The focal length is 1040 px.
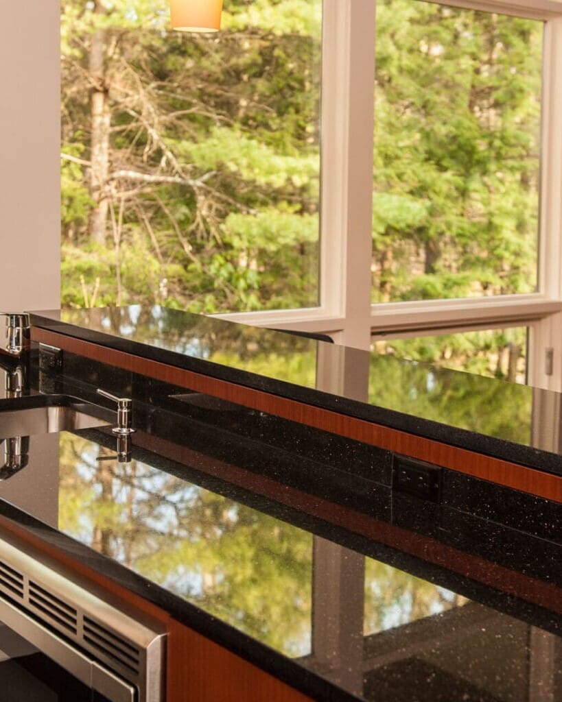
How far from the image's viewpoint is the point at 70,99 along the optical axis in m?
4.07

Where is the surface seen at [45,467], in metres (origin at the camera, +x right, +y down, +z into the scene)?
(-0.44, 0.22, 1.93)

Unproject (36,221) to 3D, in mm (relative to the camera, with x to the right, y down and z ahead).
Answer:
(-878, -466, 3729)

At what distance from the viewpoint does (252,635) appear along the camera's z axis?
3.95 feet

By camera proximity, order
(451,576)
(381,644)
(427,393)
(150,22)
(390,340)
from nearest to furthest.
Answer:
(381,644) < (451,576) < (427,393) < (150,22) < (390,340)

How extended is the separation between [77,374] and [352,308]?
2.16 m

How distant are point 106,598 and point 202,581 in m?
0.18

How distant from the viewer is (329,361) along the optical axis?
2.27m

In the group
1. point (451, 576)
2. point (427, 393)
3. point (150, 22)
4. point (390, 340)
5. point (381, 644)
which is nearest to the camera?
point (381, 644)

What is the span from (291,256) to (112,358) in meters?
2.21

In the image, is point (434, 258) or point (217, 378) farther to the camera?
point (434, 258)

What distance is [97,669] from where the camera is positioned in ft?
4.86

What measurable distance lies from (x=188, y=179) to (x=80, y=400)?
2003 millimetres

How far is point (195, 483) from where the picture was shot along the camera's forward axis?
6.12 ft

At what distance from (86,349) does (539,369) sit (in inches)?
144

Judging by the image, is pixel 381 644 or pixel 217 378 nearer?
pixel 381 644

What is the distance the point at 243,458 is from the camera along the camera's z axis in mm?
2049

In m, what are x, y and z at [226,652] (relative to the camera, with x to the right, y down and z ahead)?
(-0.07, 0.37, 1.26)

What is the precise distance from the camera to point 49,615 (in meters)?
1.58

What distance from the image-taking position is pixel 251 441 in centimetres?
218

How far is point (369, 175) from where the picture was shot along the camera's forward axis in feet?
15.8

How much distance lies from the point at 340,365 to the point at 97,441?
54 centimetres

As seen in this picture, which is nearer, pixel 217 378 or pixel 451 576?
pixel 451 576
